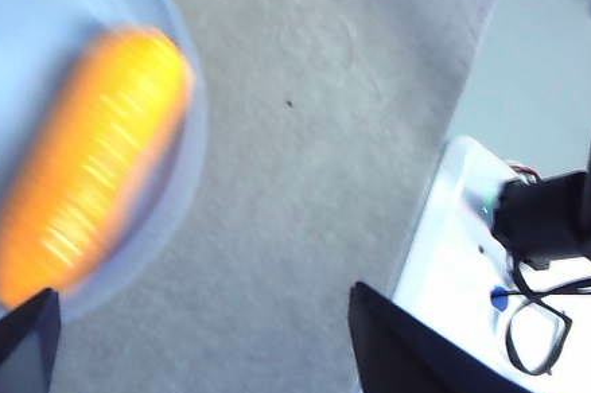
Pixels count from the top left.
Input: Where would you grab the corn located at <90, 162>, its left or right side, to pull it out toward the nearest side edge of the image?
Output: left
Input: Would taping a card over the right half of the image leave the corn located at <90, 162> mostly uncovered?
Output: yes
